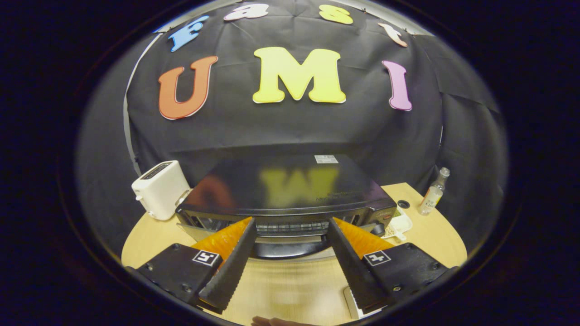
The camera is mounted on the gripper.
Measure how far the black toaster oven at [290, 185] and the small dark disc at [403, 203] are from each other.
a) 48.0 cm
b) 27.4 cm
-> a
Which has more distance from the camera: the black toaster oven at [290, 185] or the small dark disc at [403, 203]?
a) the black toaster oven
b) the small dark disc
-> b
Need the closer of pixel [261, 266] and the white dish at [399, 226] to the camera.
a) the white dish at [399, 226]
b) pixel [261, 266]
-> b
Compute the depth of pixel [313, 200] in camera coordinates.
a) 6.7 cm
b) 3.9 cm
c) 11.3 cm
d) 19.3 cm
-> d
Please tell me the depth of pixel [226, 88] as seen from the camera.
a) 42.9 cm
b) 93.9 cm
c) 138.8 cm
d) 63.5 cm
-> a
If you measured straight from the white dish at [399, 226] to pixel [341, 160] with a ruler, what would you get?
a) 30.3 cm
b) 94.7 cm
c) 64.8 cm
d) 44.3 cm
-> a
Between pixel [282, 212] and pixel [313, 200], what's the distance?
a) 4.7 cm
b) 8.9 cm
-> a
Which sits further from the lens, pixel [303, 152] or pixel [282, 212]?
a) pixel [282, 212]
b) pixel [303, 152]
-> b
